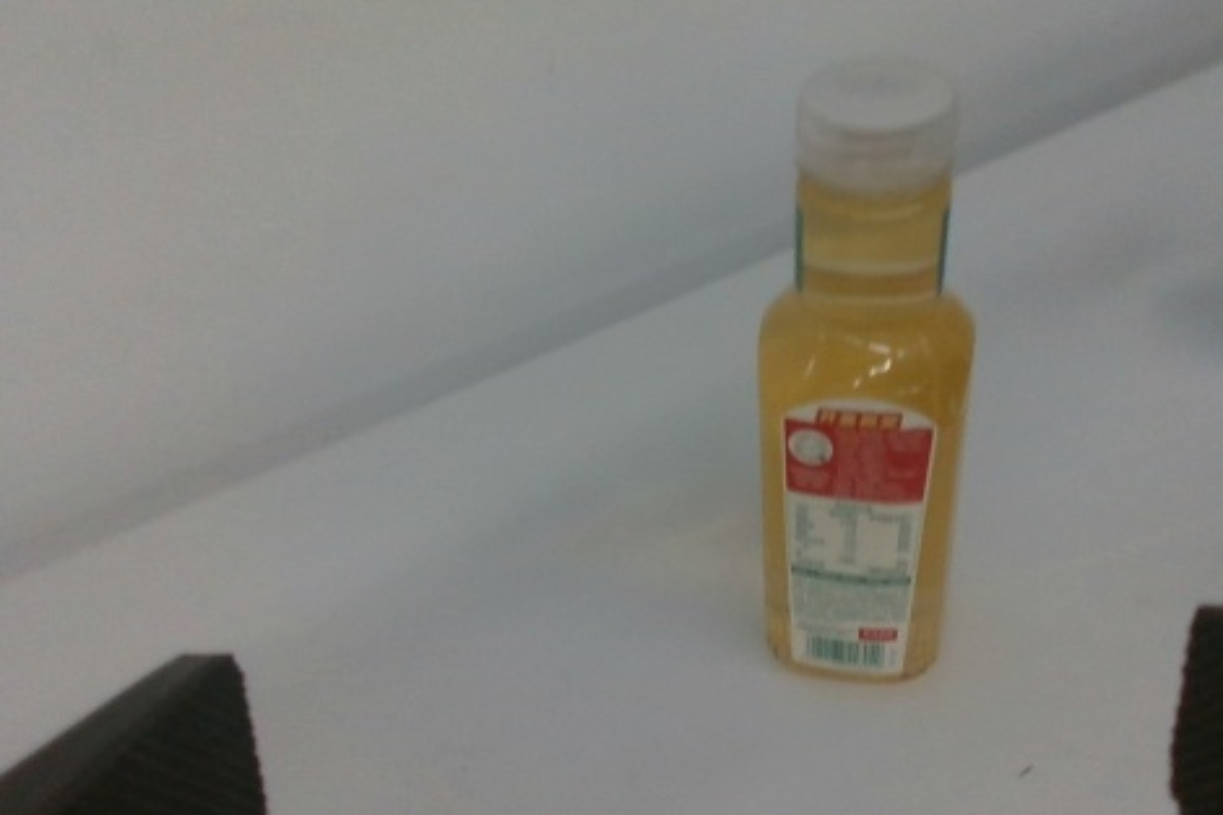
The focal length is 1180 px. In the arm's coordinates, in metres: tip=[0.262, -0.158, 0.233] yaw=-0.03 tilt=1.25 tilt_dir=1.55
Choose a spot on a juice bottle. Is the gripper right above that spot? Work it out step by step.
Juice bottle: at (867, 430)
Going straight down, the gripper lands: below the picture
Error right in the picture: about 0.048 m
Error up in the picture: about 0.175 m
Picture right, in the arm's axes = (cos(yaw), sin(yaw)) = (cos(-0.03), sin(-0.03)) = (1.000, -0.030)
Picture up, in the arm's axes = (-sin(yaw), cos(yaw)) = (0.030, 1.000)
Move = error right * picture right + error up * picture up = 0.048 * (1.000, -0.030) + 0.175 * (0.030, 1.000) = (0.053, 0.174) m
New position = tip + move = (0.262, -0.158) + (0.053, 0.174) = (0.315, 0.016) m
Distance to move = sqrt(0.053^2 + 0.174^2) = 0.182 m
Lined up (within 0.02 m)? 0.182 >= 0.02, so no
